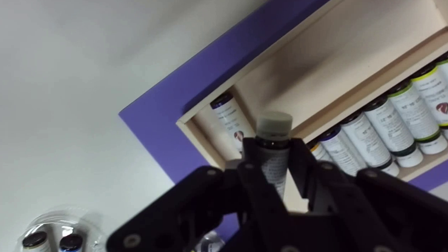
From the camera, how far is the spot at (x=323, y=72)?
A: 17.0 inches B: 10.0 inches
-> B
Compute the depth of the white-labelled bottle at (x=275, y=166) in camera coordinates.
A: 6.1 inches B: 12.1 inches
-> A
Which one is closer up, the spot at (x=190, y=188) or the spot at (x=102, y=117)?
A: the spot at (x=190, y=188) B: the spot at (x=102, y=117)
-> A
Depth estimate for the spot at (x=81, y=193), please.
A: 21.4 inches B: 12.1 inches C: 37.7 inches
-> B
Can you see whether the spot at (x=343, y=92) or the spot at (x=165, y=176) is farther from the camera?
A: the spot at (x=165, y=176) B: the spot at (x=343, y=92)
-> A
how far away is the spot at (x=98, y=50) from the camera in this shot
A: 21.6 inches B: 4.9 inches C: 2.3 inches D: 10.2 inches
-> D
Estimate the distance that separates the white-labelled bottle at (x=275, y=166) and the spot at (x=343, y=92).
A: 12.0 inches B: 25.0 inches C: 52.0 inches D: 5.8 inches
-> D
